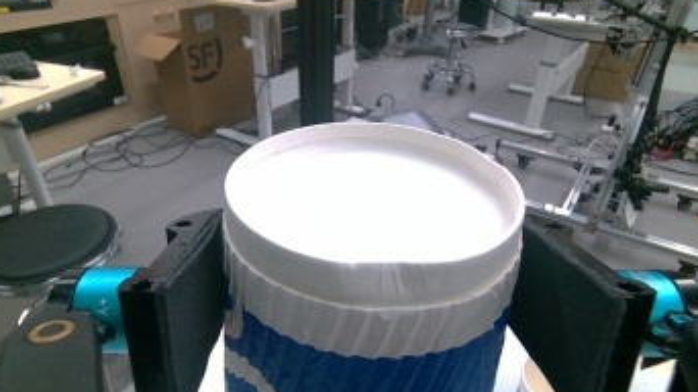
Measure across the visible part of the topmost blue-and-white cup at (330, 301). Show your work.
Actual span: about 5.2 cm
Endpoints: (229, 301), (509, 301)
Apparent span = 509 - 229 = 280 px
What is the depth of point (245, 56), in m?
2.518
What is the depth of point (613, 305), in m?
0.070
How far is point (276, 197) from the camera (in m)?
0.086
